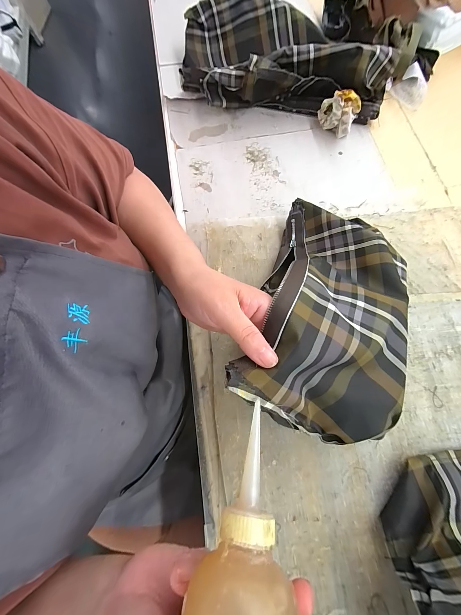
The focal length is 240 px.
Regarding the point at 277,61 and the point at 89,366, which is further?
the point at 277,61

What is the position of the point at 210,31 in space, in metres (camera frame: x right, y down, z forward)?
(-0.039, -0.560, 0.446)

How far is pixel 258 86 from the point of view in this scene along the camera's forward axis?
38.8 cm

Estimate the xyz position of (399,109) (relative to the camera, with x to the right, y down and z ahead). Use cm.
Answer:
(33.5, -39.2, 42.8)

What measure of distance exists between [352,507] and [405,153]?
55.7 cm

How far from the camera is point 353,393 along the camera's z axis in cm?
20.7

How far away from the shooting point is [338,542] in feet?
0.90

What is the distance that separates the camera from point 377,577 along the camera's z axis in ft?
0.88

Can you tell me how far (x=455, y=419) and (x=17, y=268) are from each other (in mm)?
473

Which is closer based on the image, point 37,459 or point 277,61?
point 37,459

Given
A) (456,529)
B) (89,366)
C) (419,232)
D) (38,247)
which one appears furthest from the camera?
(419,232)

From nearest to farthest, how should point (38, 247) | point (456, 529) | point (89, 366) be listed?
point (38, 247) < point (89, 366) < point (456, 529)

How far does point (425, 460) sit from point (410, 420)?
0.135ft

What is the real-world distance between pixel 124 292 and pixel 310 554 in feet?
1.13

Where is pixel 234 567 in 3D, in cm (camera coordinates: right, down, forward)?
(0.3, 12.7, 12.4)

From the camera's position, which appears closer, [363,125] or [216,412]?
[216,412]

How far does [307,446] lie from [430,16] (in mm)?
782

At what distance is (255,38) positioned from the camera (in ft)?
1.47

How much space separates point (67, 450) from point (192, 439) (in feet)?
0.94

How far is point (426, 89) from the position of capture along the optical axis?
1.394 ft

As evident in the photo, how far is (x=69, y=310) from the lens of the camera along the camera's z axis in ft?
0.60

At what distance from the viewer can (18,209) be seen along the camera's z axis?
0.15 metres

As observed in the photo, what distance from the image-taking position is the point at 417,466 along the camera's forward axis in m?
0.27
